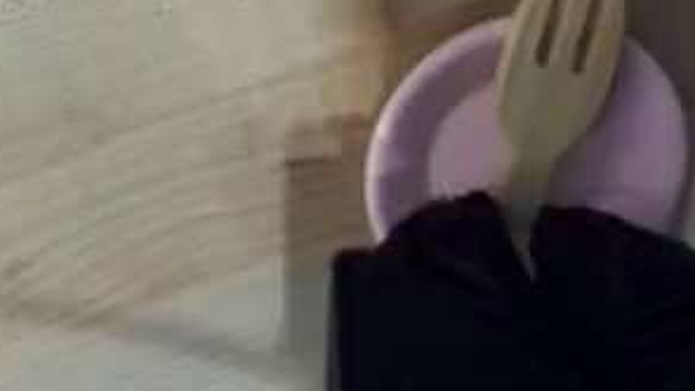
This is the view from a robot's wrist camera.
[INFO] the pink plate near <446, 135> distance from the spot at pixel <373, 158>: 2 cm
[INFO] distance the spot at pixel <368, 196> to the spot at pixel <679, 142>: 8 cm
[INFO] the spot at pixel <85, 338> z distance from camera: 22 cm
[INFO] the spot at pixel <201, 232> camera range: 22 cm
